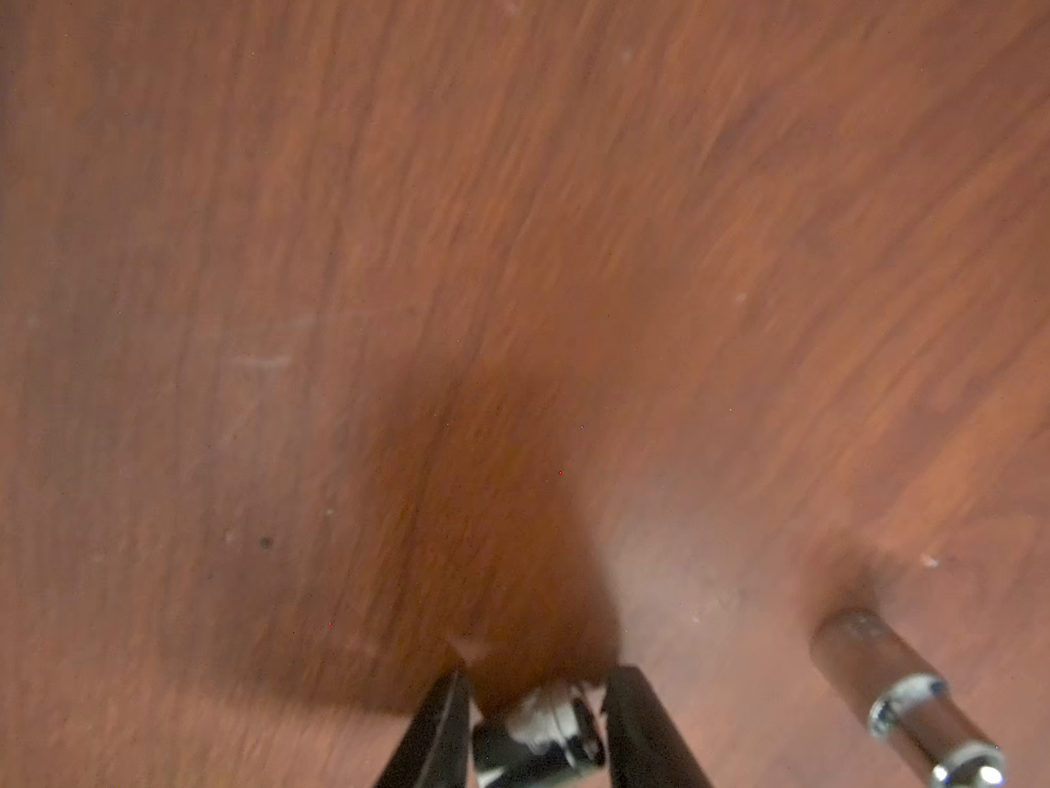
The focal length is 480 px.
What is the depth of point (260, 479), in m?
0.076
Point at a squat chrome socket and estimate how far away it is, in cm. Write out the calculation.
Position in the image: (885, 681)
Edge pixels: (873, 736), (943, 678)
Span in the image = √((943 − 873)² + (736 − 678)²) = 91 px
Actual span ≈ 1.7 cm
Distance from the camera = focal length × actual span ÷ span in the image = 480 × 1.7 ÷ 91 = 9.0 cm
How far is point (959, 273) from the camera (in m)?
0.082
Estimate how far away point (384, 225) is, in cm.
6.8
